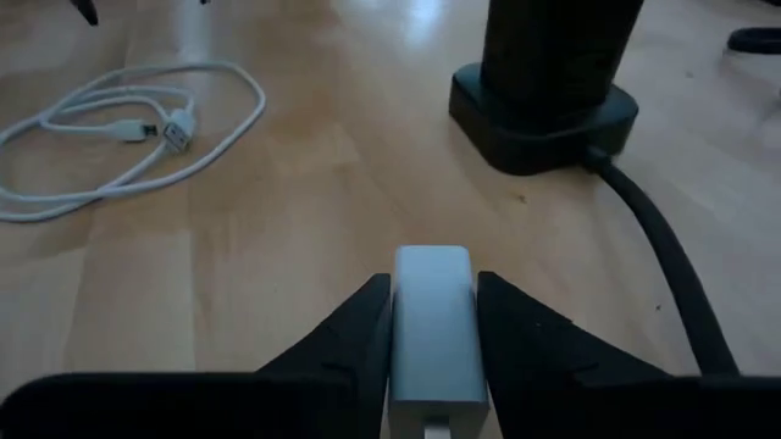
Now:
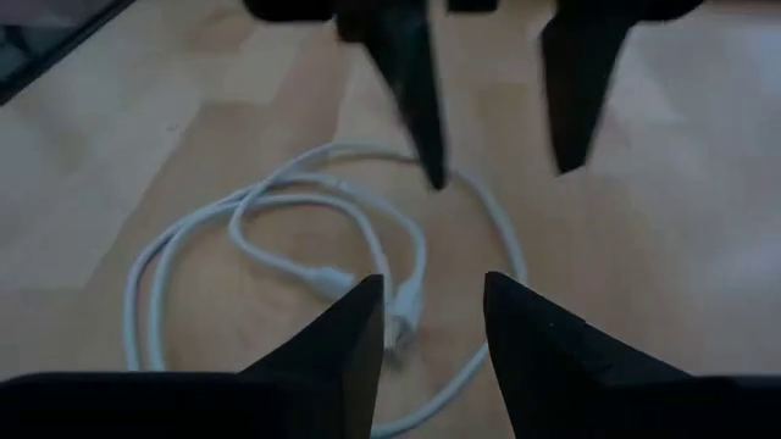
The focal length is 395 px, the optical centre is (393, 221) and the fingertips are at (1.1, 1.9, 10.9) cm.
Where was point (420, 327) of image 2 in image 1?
[195, 134]
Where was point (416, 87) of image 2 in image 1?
out of view
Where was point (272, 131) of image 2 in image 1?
[71, 76]
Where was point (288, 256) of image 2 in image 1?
[90, 125]
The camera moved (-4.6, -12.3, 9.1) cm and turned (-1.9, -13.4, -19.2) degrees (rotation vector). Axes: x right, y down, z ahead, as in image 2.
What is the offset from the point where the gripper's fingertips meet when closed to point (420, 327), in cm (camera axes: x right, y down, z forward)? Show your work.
In image 1: (195, 134)
Lens distortion: small
Without the rotation = (195, 134) rotated by (1.9, 13.4, 19.2) degrees = (335, 85)
Parallax in y = 85 − 327 = -242 px
Pixels from centre = 85 − 221 = -136 px
Depth = (focal length × move down − pixels from centre × move ahead) ÷ parallax = (395 × (-12.3) − (-136) × 9.1) ÷ (-242) = (-4858.5 − (-1237.6)) ÷ (-242) = -3620.9 ÷ (-242) = 15.0 cm
Right of the camera = (x − centre x) × depth ÷ focal length = (420 − 393) × 15.0 ÷ 395 = 1.0 cm
Down from the camera = (y − centre y) × depth ÷ focal length = (327 − 221) × 15.0 ÷ 395 = 4.0 cm
From the fingertips = (right, down, depth) − fingertips = (1.0, 4.0, 15.0) − (1.1, 1.9, 10.9) = (-0.1, 2.1, 4.1) cm
Between the fingers? no
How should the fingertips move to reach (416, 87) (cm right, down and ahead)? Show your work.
In image 1: out of view, so can't triangulate
Estimated depth ≈ 12.7 cm
Right of the camera = (x − centre x) × depth ÷ focal length = (416 − 393) × 12.7 ÷ 395 = 0.7 cm
Down from the camera = (y − centre y) × depth ÷ focal length = (87 − 221) × 12.7 ÷ 395 = -4.3 cm
From the fingertips = (right, down, depth) − fingertips = (0.7, -4.3, 12.7) − (1.1, 1.9, 10.9) = (-0.4, -6.2, 1.8) cm
Between the fingers? no
